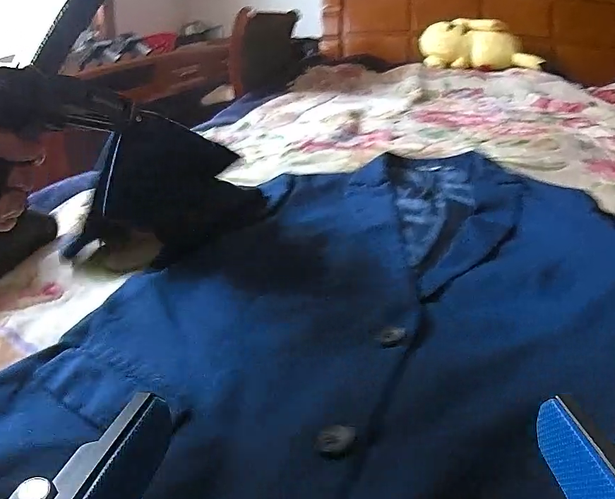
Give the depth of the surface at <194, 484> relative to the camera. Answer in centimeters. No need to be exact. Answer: 19
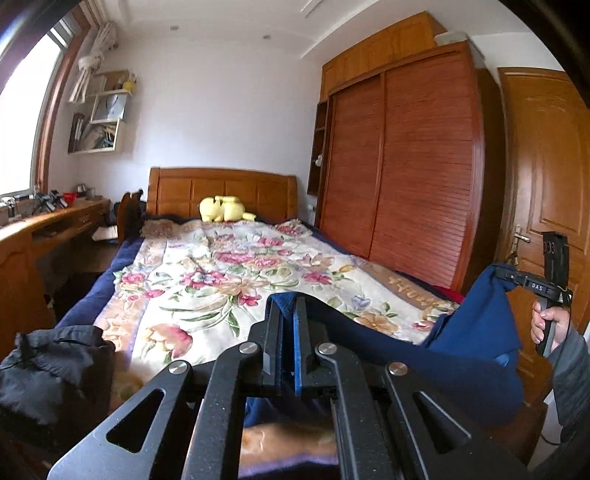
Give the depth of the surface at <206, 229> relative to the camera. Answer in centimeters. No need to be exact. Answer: 159
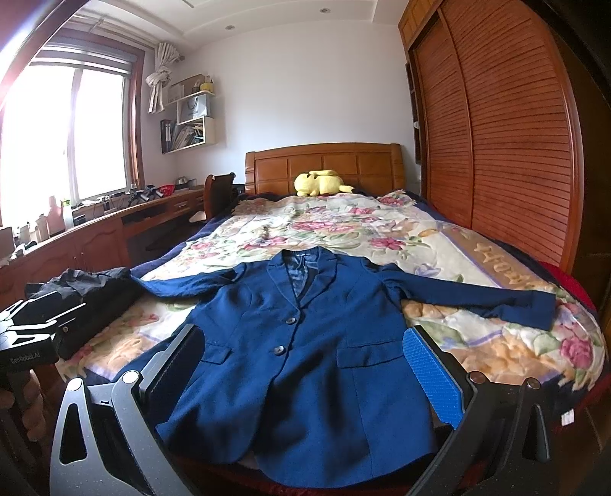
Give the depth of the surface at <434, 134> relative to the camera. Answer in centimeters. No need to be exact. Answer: 127
